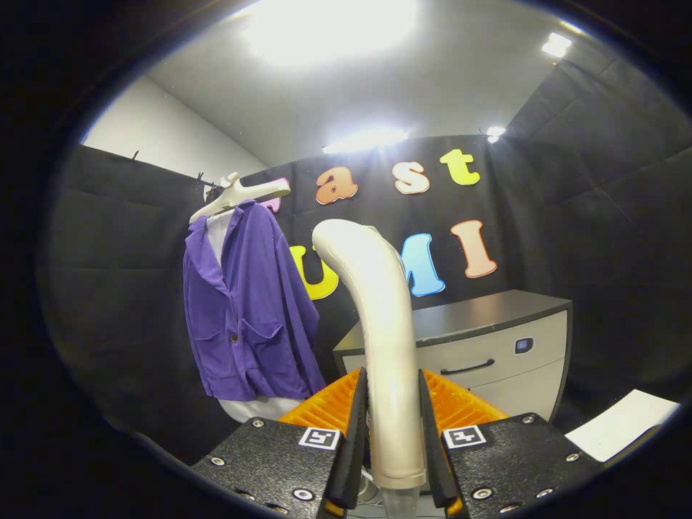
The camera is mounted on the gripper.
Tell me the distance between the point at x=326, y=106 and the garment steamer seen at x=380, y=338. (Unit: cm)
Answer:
The straight-line distance between the point at x=326, y=106 and the garment steamer seen at x=380, y=338 is 285.4cm.
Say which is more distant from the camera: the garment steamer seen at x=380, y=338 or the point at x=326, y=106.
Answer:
Of the garment steamer seen at x=380, y=338 and the point at x=326, y=106, the one with the larger depth is the point at x=326, y=106.
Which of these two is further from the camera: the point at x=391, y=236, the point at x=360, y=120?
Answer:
In this photo, of the point at x=391, y=236 and the point at x=360, y=120, the more distant one is the point at x=360, y=120.
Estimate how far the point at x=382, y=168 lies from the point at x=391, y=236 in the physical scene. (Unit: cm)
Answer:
The straight-line distance between the point at x=391, y=236 and the point at x=382, y=168 is 45.9cm.
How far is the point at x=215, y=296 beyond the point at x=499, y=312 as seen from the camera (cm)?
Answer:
Measured from the camera, the point at x=215, y=296 sits behind the point at x=499, y=312 by 10.7cm.
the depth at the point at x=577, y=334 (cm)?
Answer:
The point at x=577, y=334 sits 50.7cm from the camera.
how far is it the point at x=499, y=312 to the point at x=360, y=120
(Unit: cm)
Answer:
The distance separating the point at x=499, y=312 and the point at x=360, y=120 is roughly 291.0cm.
